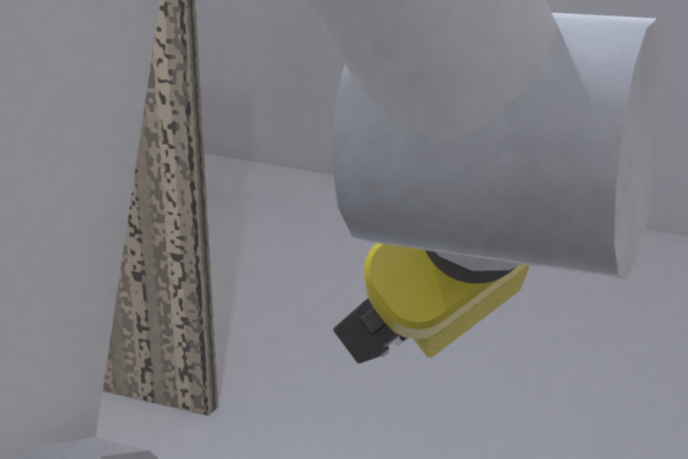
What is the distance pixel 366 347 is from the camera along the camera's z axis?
0.55 m

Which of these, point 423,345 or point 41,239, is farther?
point 423,345

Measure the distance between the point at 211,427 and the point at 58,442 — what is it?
227.2 cm

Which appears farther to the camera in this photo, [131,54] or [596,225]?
[596,225]

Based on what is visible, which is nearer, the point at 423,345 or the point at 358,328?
the point at 358,328

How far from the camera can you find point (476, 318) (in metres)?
0.66

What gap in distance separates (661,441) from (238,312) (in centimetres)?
118.6

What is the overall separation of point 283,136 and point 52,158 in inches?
159.86

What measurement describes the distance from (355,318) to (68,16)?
331 millimetres

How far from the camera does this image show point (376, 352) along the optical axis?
558 mm

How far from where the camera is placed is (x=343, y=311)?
9.977 ft

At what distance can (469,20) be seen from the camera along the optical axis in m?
0.32

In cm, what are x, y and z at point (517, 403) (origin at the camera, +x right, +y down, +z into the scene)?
(39.4, 39.5, 255.2)

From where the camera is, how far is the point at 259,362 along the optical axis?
2.76m

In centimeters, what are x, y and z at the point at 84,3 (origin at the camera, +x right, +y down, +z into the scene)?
(-5.5, -4.8, 23.6)

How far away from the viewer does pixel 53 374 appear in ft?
0.79

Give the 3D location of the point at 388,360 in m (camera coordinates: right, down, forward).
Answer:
(0.109, 0.322, 2.763)

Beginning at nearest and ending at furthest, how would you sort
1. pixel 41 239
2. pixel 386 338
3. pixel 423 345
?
pixel 41 239 → pixel 386 338 → pixel 423 345

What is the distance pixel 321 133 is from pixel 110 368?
178.5cm

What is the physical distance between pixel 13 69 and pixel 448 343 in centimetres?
48.0

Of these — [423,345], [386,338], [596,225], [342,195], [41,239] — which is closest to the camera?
[41,239]

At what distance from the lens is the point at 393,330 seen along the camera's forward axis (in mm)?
541

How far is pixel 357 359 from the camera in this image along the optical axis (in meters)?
0.55
